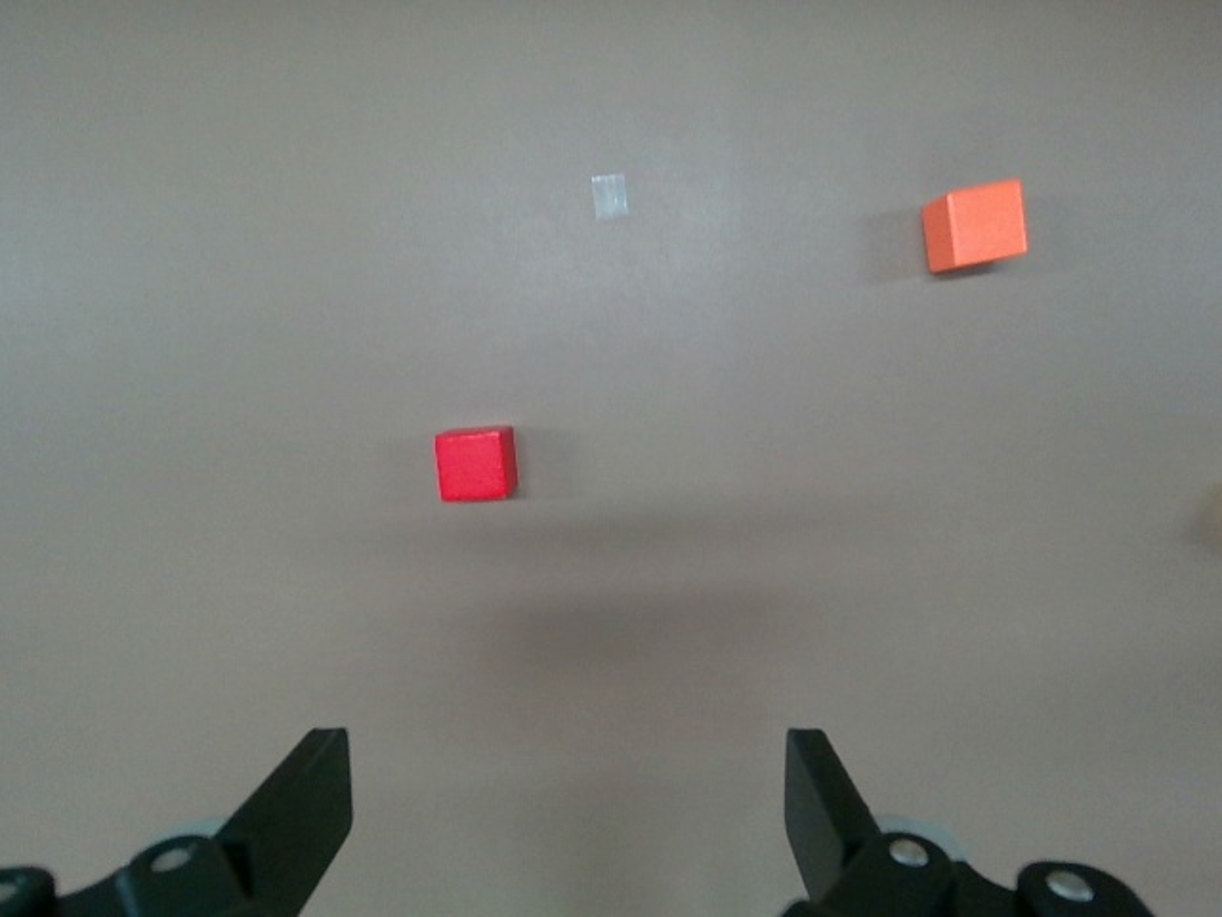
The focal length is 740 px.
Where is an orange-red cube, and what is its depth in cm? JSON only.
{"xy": [974, 224], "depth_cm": 50.0}
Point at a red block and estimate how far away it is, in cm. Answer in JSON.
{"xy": [478, 459], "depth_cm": 51.8}
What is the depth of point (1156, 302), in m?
0.543
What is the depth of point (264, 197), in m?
0.549
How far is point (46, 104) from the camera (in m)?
0.543
